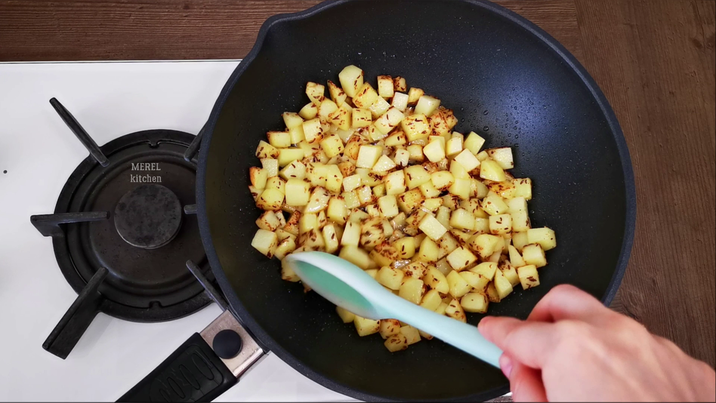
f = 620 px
How far does the mint green spatula near (383, 301) sit from the pan handle near (200, 365)? [metres] Round it.

0.14 metres

Next: the mint green spatula or pixel (693, 343), which is closer to the camera?

the mint green spatula

Tell me the distance from the viewpoint to the burner cap. [metres] Round it.

0.48 metres

How far away does pixel (452, 151) sit from the point where this was shot? [metres] Round it.

0.55 metres

